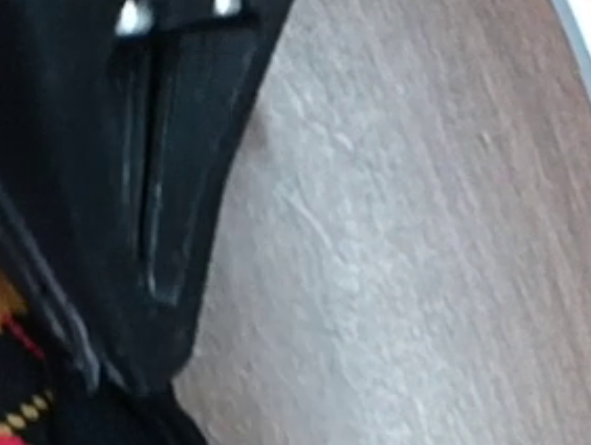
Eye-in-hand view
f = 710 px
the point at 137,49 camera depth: 4.3 in
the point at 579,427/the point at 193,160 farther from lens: the point at 579,427
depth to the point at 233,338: 5.3 in
